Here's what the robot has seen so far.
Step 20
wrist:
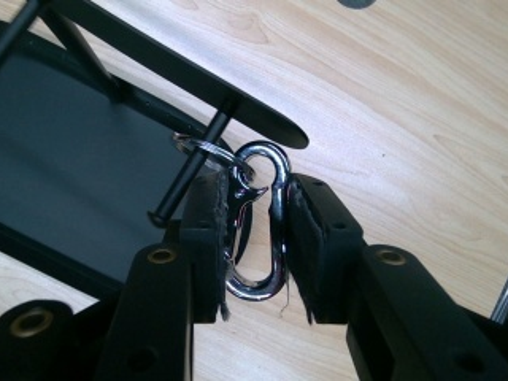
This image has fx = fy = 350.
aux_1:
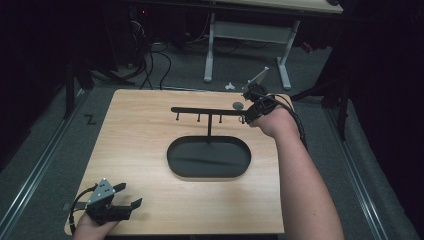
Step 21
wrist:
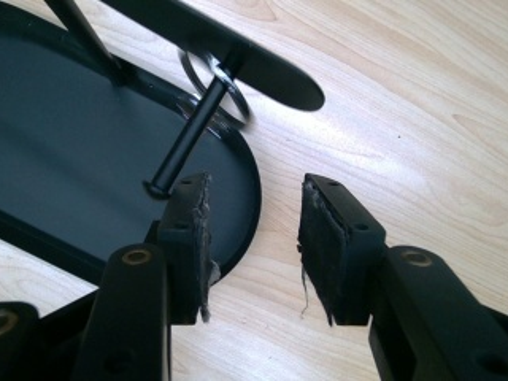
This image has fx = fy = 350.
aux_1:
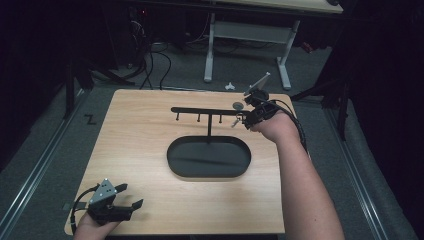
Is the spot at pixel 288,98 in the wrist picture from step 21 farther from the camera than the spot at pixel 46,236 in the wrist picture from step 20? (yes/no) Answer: No
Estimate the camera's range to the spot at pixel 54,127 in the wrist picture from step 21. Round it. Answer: 26 cm
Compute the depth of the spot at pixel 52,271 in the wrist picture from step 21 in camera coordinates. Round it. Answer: 26 cm
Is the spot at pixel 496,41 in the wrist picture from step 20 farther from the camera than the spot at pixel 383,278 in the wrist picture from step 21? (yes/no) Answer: Yes
